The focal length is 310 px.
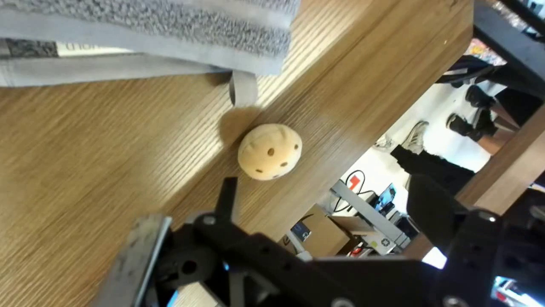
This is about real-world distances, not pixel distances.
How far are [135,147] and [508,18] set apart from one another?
43.8cm

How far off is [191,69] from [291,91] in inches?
3.61

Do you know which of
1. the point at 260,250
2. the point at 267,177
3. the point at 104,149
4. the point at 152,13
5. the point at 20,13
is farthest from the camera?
the point at 267,177

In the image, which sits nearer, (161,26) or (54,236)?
(161,26)

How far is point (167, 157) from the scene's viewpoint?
22.7 centimetres

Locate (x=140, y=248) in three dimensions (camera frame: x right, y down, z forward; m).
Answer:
(-0.041, 0.030, 0.098)

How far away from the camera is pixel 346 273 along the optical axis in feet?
0.30

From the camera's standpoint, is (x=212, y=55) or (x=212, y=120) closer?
(x=212, y=55)

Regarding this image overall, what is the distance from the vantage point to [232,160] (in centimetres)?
26.5

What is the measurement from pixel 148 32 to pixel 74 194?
0.12 meters

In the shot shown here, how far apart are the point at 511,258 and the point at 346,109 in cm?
21.5

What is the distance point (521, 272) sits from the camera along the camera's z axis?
11.7 cm

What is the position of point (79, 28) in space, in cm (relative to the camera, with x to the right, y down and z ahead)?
(-8.8, -5.7, 14.2)

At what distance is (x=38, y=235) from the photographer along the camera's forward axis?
20.4cm

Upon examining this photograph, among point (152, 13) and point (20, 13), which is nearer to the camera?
point (20, 13)

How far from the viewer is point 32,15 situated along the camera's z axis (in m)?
0.13

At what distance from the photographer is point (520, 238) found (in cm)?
11.6

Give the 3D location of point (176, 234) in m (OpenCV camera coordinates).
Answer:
(-0.035, 0.029, 0.114)

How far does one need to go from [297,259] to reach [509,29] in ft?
1.44

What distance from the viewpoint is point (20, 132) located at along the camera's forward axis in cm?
16.8

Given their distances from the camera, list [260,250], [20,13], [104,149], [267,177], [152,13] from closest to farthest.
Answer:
1. [260,250]
2. [20,13]
3. [152,13]
4. [104,149]
5. [267,177]

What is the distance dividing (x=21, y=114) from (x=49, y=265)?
0.384 ft

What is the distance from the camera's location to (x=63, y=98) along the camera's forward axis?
0.559 ft
